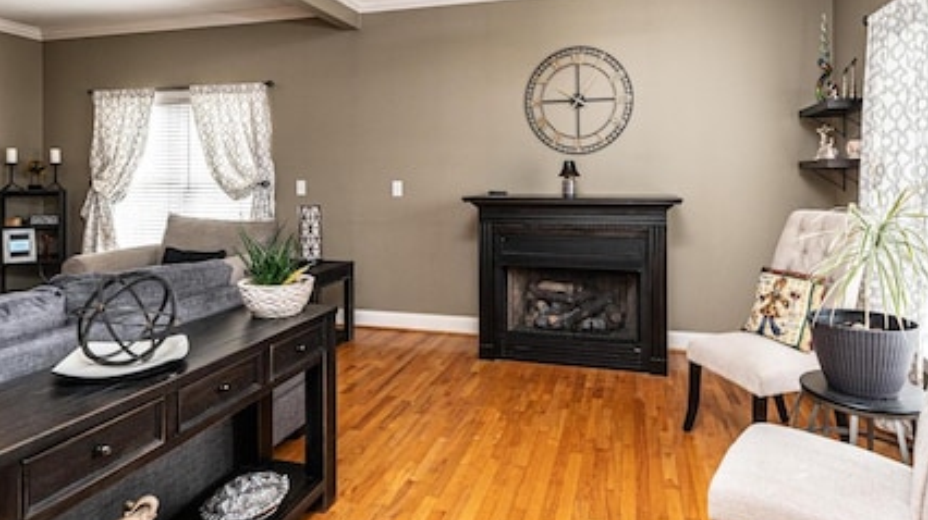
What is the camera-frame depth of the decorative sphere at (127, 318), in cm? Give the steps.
Edges: (77, 318), (176, 318)
Real size across the line of sight ~ 25.6 cm
Size in the image = 176 - 77 = 99 px
Focal length ~ 580 px
Depth = focal length * real size / size in the image = 580 * 25.6 / 99 = 150.0 cm
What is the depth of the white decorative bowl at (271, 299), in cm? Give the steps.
Edges: (238, 290), (314, 286)
Real size across the line of sight ~ 26.0 cm
Size in the image = sqrt((314 - 238)**2 + (290 - 286)**2) = 76 px
Depth = focal length * real size / size in the image = 580 * 26.0 / 76 = 198.4 cm
